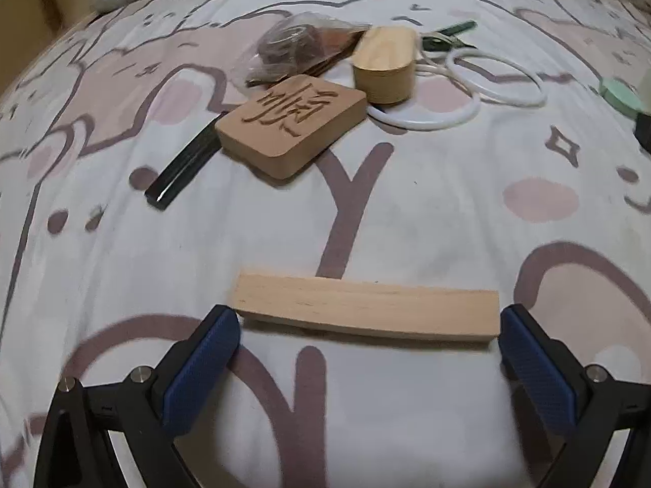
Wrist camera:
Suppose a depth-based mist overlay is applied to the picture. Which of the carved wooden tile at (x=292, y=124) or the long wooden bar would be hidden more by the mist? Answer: the carved wooden tile
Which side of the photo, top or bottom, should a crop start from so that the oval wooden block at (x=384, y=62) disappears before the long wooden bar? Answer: top
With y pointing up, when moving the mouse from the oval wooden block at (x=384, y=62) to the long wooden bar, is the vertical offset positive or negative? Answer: negative
